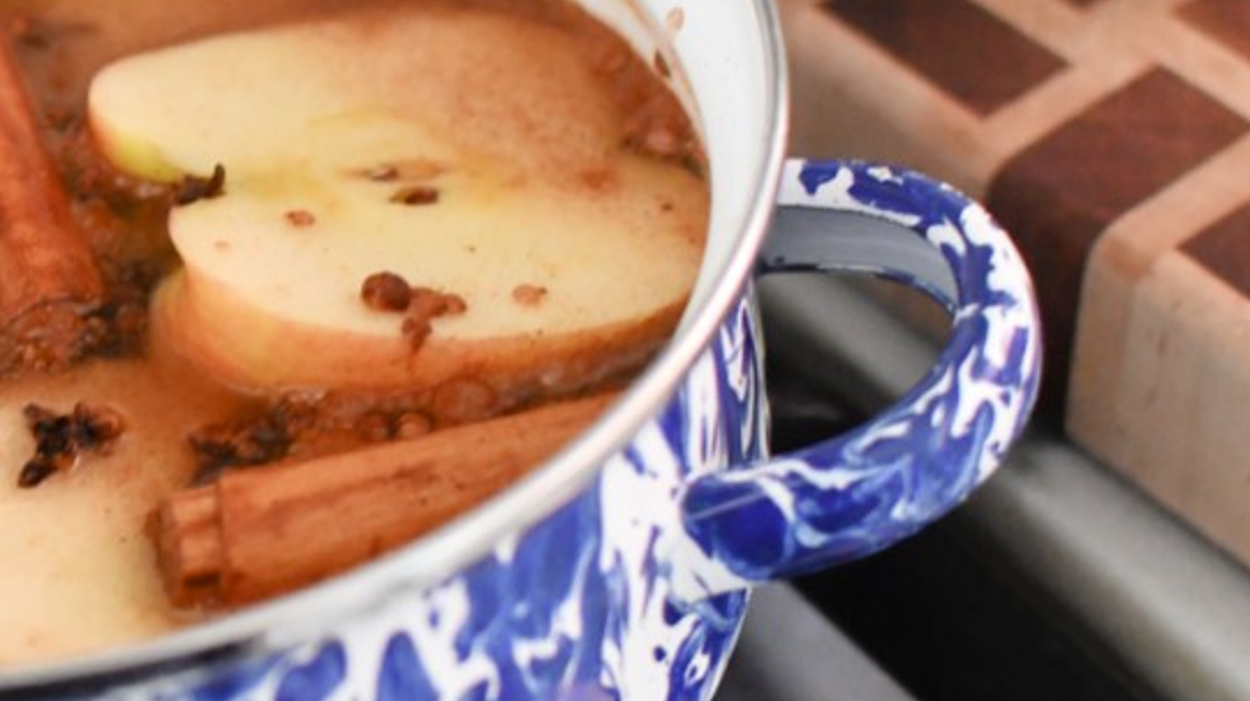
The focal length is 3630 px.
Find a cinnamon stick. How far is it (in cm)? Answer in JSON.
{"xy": [346, 503], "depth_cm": 47.1}
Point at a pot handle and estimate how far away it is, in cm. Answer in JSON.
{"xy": [922, 417], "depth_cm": 44.7}
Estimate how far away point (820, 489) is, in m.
0.444
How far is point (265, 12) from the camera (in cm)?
57.6
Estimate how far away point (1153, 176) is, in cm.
57.6
